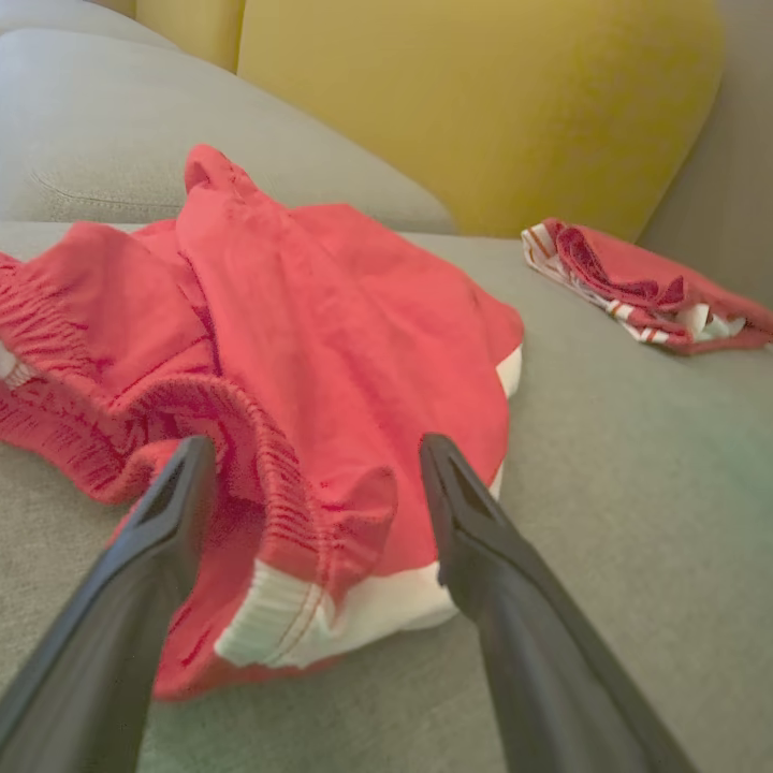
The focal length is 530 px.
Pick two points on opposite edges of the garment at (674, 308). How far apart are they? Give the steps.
Real size ≈ 22.5 cm
Opposite edges: (524, 246), (763, 345)
Size in the image = √((763 − 524)² + (345 − 246)²) = 259 px
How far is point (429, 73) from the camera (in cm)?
81.4
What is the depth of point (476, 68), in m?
0.74
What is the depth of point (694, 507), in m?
0.23
